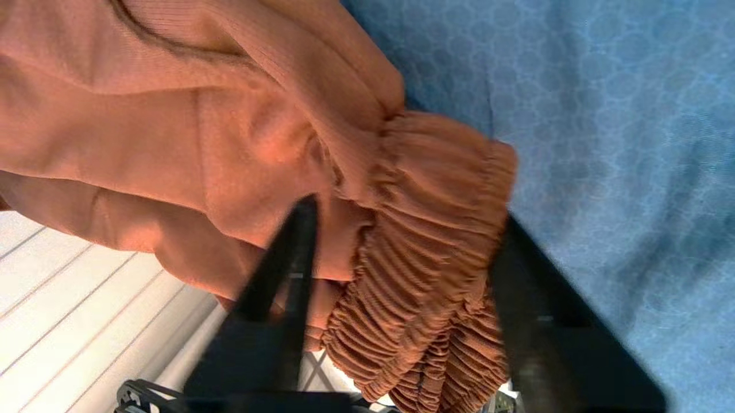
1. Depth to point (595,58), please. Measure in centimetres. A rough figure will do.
Roughly 9 cm
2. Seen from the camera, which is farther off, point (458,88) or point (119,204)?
Point (119,204)
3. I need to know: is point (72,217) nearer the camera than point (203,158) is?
No
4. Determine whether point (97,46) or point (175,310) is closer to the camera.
Point (97,46)
